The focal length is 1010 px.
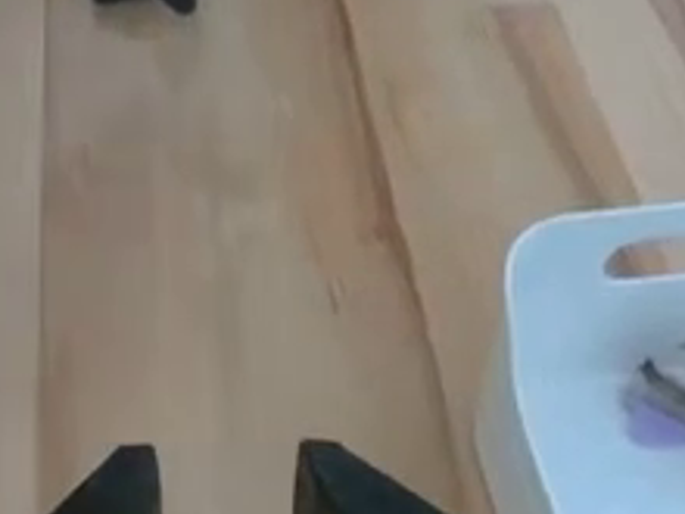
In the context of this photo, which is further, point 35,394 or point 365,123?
point 365,123

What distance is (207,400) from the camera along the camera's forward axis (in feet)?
1.129

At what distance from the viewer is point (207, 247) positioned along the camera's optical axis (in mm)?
385

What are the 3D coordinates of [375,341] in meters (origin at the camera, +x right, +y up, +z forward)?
(0.010, -0.030, 0.366)

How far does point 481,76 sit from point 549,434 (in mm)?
175

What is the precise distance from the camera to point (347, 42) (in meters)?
0.464

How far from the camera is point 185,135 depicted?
42.1cm

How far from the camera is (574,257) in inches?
12.12

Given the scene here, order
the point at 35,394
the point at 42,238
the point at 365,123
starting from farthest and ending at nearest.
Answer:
1. the point at 365,123
2. the point at 42,238
3. the point at 35,394

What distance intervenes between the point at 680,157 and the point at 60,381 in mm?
259

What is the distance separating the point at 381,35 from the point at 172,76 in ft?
0.313

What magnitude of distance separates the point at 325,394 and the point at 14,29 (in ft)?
0.772

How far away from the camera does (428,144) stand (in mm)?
429

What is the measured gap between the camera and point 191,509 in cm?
31.8

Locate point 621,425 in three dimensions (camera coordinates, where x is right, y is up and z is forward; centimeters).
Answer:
(8.8, -5.5, 35.2)

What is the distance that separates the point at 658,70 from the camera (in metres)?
0.468

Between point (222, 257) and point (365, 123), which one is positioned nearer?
point (222, 257)

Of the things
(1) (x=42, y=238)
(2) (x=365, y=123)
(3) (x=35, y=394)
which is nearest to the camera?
(3) (x=35, y=394)

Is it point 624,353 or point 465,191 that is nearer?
point 624,353

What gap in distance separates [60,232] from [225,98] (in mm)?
99

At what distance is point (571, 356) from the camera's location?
34.4 centimetres

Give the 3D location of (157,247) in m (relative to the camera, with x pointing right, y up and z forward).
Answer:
(-0.072, 0.004, 0.383)

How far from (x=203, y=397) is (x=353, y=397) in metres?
0.051
